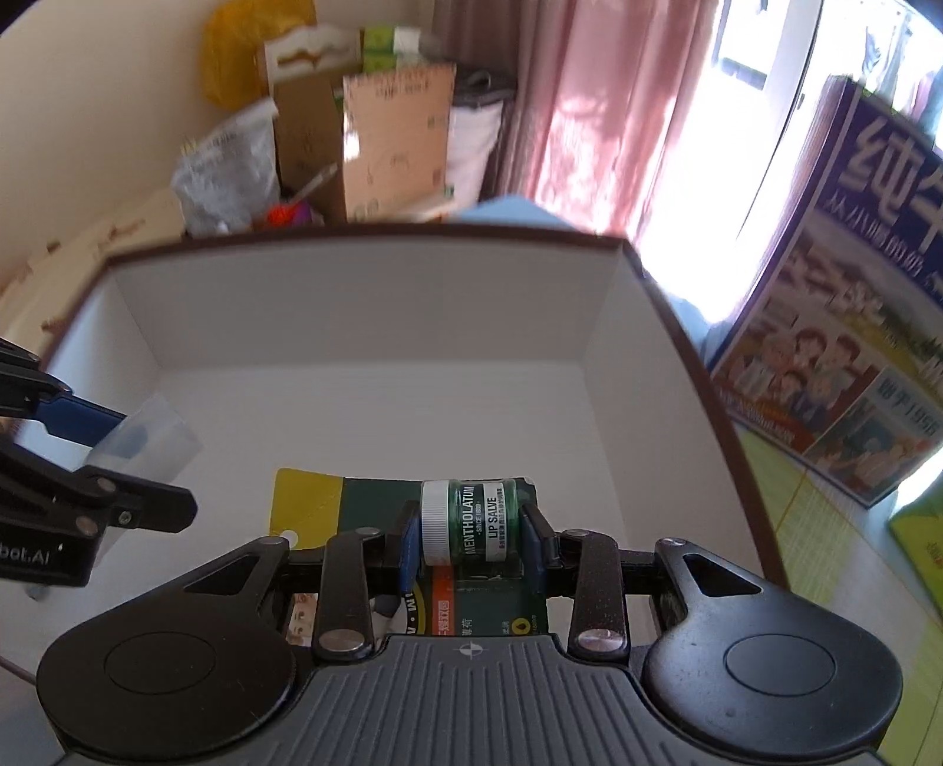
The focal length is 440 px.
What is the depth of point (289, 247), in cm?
22.5
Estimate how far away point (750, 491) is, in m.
0.14
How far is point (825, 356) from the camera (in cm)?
23.1
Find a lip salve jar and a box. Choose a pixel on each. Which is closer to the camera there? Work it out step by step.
Lip salve jar: pixel (470, 519), depth ≈ 12.5 cm
Box: pixel (388, 142), depth ≈ 90.6 cm
Comparison: 12.5 < 90.6
Closer to the camera: lip salve jar
